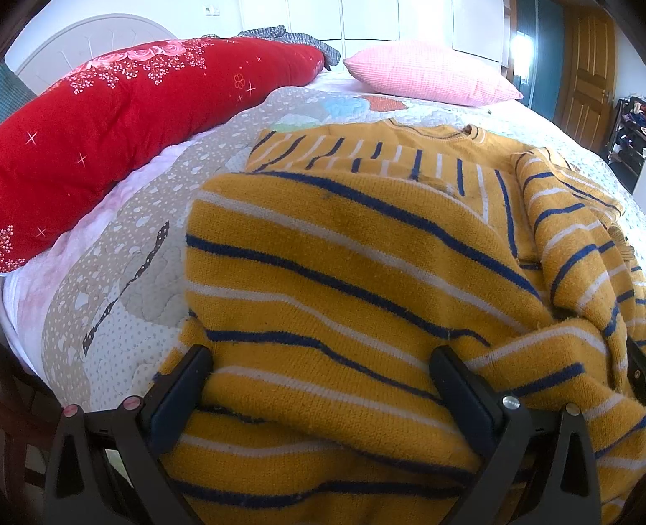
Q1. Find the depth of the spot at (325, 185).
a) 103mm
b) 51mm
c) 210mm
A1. a

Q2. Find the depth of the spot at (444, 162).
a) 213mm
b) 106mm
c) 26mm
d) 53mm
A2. a

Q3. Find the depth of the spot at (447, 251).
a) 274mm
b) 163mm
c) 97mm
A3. c

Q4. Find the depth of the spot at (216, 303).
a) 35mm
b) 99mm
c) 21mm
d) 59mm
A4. b

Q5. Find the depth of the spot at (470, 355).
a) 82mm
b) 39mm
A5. a

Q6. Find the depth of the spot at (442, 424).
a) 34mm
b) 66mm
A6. b

